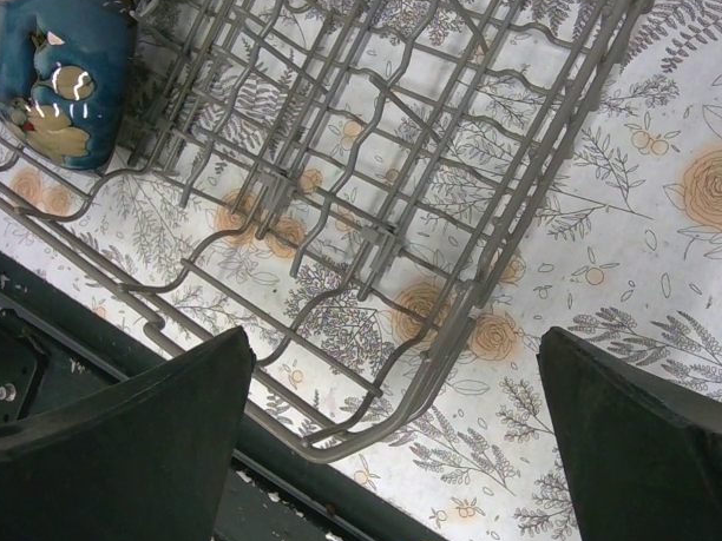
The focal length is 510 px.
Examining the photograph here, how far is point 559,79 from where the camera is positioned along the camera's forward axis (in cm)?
27.3

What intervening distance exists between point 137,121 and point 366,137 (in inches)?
7.44

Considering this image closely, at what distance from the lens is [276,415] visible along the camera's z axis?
331 millimetres

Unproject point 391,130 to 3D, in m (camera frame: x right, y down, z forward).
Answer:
(0.019, -0.087, 0.319)

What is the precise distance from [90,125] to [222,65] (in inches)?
4.15

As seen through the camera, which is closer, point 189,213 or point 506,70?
point 506,70

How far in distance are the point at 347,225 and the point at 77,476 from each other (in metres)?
0.255

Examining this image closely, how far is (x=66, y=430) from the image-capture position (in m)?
0.078

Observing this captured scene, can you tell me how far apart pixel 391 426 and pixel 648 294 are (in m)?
0.156

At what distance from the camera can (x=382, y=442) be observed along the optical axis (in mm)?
302

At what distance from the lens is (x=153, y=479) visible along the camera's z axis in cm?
9.3

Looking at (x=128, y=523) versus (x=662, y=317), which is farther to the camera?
(x=662, y=317)

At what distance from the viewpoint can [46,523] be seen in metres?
0.067

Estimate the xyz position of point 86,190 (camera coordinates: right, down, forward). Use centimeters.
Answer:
(-21.5, -6.3, 41.5)

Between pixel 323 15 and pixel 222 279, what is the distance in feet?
0.630

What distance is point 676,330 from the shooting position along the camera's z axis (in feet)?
0.812

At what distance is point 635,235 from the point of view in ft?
0.851

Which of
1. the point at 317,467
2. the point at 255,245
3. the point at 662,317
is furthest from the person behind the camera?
the point at 255,245

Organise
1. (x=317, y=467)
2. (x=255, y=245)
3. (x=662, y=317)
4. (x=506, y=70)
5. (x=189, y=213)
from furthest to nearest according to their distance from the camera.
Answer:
(x=189, y=213), (x=255, y=245), (x=317, y=467), (x=506, y=70), (x=662, y=317)

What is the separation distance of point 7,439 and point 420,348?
0.794ft

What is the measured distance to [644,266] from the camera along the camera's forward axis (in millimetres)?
256

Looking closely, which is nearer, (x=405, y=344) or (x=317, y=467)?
(x=405, y=344)

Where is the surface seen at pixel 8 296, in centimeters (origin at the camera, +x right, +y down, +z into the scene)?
(-29.6, 2.2, 44.8)
